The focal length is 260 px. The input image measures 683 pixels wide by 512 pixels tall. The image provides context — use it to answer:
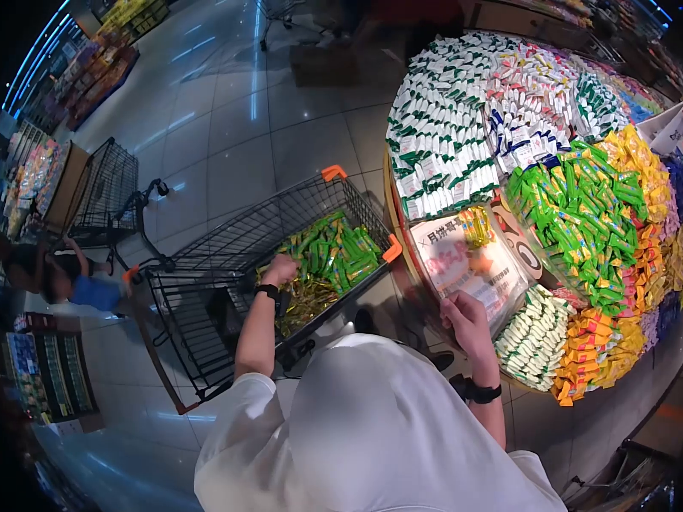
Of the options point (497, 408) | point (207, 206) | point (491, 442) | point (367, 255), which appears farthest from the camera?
point (207, 206)

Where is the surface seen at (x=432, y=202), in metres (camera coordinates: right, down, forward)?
(0.249, -0.148, 0.679)

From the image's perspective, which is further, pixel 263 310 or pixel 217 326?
pixel 217 326

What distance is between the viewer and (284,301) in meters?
0.643

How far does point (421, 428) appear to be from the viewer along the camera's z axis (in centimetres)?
26.4

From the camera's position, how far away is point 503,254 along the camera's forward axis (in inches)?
28.38

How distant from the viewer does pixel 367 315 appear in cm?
145.3

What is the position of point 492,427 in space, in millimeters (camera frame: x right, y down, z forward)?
(279, 330, 357)

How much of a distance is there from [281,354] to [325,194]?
89.4 centimetres

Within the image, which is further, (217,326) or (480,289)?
(217,326)

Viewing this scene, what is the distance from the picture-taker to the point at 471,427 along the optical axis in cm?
27.7

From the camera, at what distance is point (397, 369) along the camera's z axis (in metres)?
0.415

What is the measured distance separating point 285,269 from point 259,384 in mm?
365

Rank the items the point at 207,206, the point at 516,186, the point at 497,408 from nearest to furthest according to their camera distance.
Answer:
the point at 497,408, the point at 516,186, the point at 207,206

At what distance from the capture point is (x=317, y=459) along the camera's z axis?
0.203m

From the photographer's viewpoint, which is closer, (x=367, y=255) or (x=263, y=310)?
(x=263, y=310)

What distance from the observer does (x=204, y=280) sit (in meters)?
1.557

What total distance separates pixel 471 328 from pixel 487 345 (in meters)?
0.045

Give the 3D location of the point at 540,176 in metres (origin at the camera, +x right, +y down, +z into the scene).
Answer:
(0.519, -0.212, 0.521)

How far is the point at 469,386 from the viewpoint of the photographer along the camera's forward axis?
0.403 meters

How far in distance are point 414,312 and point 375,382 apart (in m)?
1.143

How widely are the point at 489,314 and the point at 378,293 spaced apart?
2.817 ft

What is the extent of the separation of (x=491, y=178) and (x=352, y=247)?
604mm
